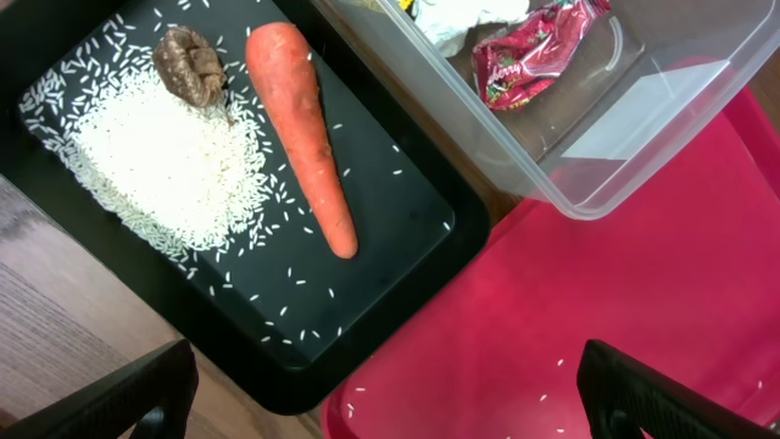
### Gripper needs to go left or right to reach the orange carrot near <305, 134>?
left

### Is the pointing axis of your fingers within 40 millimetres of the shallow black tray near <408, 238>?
no

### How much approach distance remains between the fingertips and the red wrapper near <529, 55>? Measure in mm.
~224 millimetres

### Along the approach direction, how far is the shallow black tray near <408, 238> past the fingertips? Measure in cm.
~18.1 centimetres

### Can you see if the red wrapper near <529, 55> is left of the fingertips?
no

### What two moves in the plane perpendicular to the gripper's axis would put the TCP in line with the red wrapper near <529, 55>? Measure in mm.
97 millimetres to the right / 55 millimetres up

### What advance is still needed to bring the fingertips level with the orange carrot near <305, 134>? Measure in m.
~0.167 metres

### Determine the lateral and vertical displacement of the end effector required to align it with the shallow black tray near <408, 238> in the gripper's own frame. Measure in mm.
14 millimetres to the right / 66 millimetres down

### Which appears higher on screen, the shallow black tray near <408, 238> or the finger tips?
the shallow black tray near <408, 238>

